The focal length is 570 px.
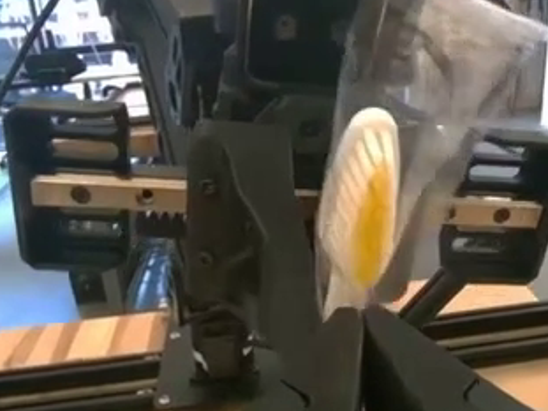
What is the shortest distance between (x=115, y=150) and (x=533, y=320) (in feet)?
1.686

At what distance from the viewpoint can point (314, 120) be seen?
191mm

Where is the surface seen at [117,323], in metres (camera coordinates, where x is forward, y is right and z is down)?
(0.684, -0.185, 0.140)

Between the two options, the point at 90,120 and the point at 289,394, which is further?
the point at 90,120

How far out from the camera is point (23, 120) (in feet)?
0.595

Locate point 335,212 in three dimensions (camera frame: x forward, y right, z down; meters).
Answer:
(0.107, 0.012, 0.001)

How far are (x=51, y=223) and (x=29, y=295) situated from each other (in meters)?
2.742

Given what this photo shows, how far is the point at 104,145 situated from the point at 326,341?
128 millimetres

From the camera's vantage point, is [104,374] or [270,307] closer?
[270,307]

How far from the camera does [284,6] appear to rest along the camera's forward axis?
7.08 inches

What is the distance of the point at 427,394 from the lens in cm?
6.8

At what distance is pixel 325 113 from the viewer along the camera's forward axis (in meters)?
0.192

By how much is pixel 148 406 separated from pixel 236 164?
0.425m

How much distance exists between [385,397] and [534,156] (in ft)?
0.461

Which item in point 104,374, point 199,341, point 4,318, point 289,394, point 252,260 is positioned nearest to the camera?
point 289,394

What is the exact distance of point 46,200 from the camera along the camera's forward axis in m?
0.186

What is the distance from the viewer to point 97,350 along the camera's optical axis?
631mm

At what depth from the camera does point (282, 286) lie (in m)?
0.138

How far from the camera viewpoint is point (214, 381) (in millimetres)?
525

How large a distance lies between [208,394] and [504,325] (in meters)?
0.306

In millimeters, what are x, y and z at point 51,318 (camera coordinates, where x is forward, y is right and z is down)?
(2441, -929, 475)

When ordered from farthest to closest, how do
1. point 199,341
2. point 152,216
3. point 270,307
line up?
1. point 199,341
2. point 152,216
3. point 270,307

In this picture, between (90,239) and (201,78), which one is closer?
(90,239)
